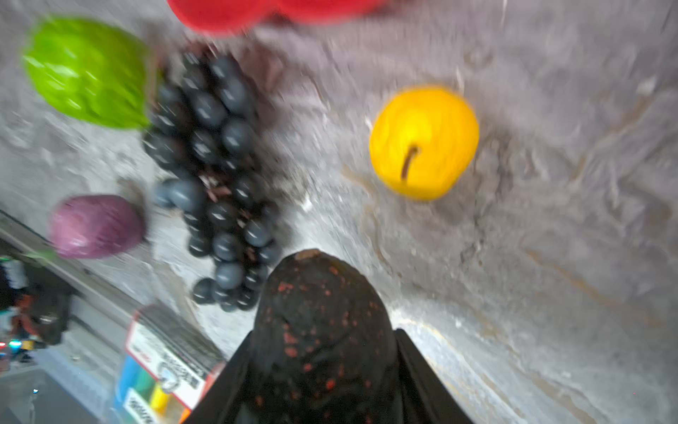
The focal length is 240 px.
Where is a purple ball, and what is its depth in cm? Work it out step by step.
Pixel: (97, 224)
Edge pixels: (97, 195), (97, 258)
Size in the image = 258 − 195 = 63 px
Physical size ≈ 4.9 cm
Depth = focal length × physical size / size in the image = 240 × 4.9 / 63 = 18.7 cm
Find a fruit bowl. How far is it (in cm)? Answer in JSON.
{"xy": [210, 16], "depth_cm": 13.1}
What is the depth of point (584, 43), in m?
0.120
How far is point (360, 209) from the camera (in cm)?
16.2
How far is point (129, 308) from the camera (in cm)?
24.6
